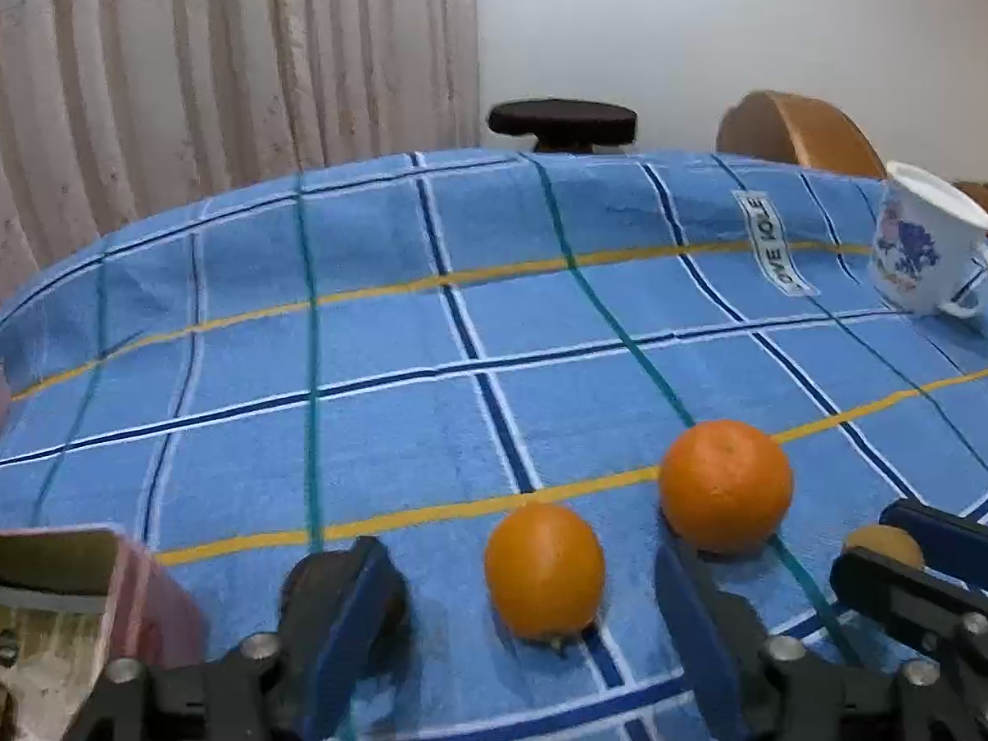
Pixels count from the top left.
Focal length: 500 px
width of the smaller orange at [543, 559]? 3.3 cm
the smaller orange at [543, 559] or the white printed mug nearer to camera the smaller orange
